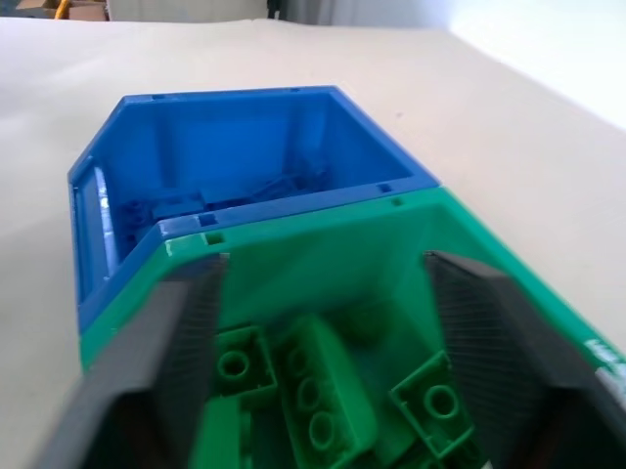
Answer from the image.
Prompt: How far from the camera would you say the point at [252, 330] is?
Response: Approximately 6.7 in.

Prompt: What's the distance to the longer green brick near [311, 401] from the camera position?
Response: Approximately 6.3 in.

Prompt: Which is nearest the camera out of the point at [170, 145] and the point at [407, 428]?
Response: The point at [407, 428].

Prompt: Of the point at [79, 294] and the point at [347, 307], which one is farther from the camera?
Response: The point at [347, 307].

